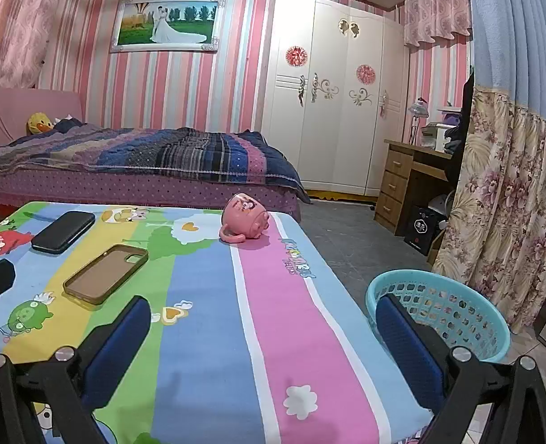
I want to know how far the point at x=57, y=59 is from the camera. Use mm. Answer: Estimated at 1902 mm.
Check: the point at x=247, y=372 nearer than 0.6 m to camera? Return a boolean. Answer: True
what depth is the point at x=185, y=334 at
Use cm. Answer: Estimated at 28.3 cm.
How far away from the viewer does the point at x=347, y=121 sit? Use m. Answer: Around 2.625 m.
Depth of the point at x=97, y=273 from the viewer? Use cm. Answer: I'd say 34.6 cm.
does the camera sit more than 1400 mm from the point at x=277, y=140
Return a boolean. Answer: True
